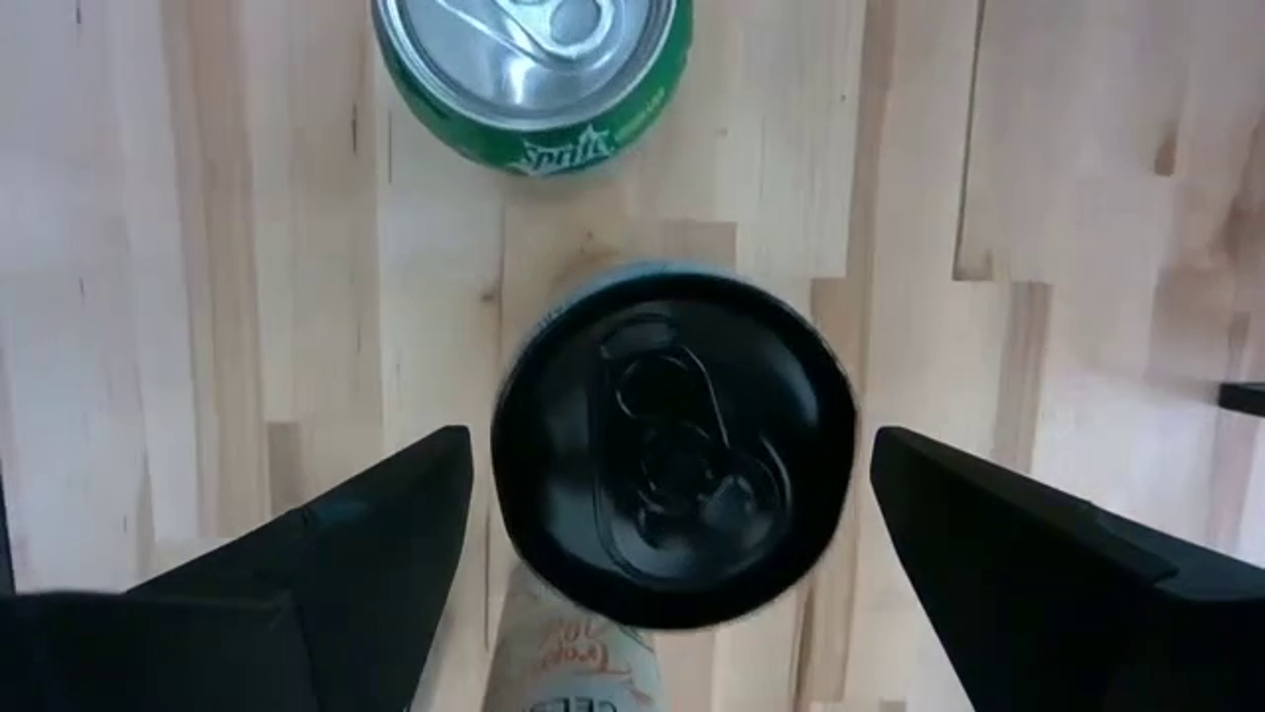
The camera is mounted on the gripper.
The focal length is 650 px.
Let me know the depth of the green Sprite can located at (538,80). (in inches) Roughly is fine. 5 inches
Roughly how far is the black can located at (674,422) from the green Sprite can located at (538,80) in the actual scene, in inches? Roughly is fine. 3 inches
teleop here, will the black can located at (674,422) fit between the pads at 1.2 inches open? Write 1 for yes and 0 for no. 0
